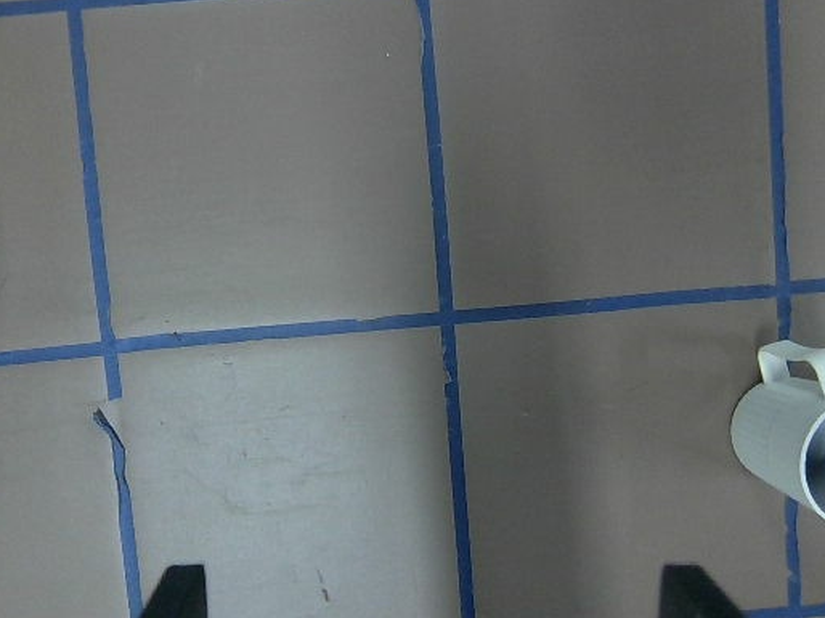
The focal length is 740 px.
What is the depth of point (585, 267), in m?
0.530
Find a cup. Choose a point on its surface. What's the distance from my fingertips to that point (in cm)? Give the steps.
Where the fingertips would meet: at (427, 583), depth: about 16.0 cm
Cup: at (806, 434), depth: about 44.7 cm
Forward = object depth - fingertip depth = 44.7 - 16.0 = 28.7 cm
Right of the fingertips: about 25.0 cm
Down from the fingertips: about 1.4 cm
Distance = sqrt(forward^2 + right^2 + down^2) = sqrt(28.7^2 + 25.0^2 + 1.4^2) = 38.1 cm
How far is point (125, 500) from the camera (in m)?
0.539
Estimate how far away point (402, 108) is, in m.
0.522
